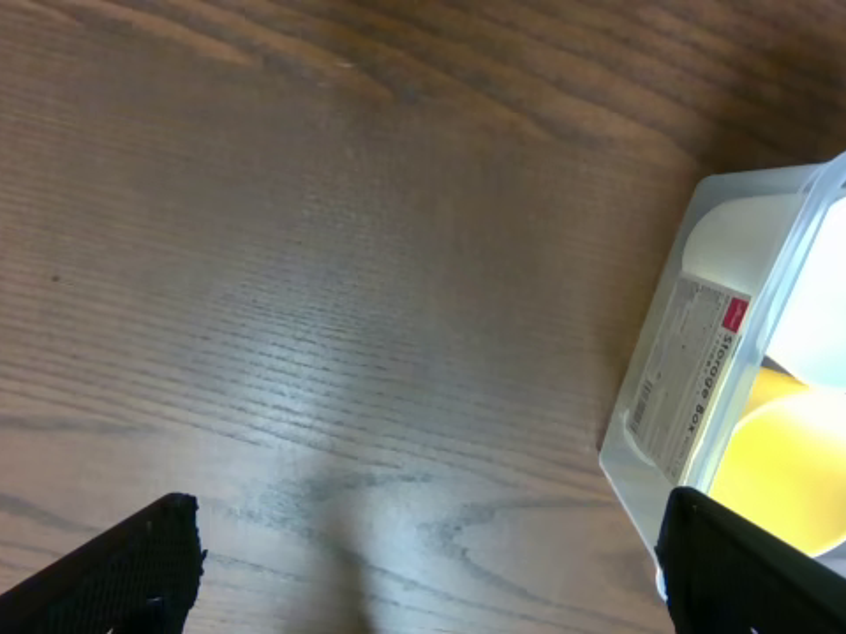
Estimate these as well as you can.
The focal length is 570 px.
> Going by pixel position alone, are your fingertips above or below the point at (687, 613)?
In the camera image, the fingertips are above the point at (687, 613).
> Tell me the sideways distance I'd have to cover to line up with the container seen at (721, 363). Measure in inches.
4.3 in right, roughly.
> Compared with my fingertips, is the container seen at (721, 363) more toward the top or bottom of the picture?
The container seen at (721, 363) is closer to the top edge than the fingertips.
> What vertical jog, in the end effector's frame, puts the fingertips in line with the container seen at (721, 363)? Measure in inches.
It's 1.3 in down.
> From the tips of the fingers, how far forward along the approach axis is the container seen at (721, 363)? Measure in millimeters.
108 mm or so.
